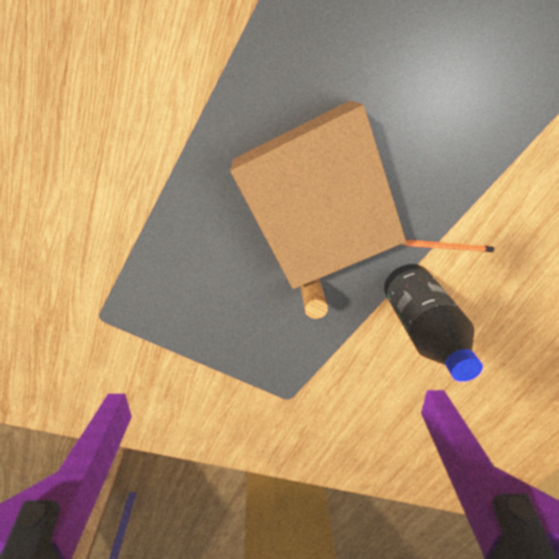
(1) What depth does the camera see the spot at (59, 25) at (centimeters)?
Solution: ~32.6 centimeters.
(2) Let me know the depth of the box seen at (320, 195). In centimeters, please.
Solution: ~35.8 centimeters.
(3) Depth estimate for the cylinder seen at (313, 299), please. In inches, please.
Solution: ~16.0 inches.
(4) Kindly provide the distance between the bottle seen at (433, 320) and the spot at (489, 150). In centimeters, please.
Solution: ~20.1 centimeters.
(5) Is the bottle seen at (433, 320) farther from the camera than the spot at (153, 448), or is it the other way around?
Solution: The spot at (153, 448).
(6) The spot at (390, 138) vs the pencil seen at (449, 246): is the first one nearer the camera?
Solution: Yep.
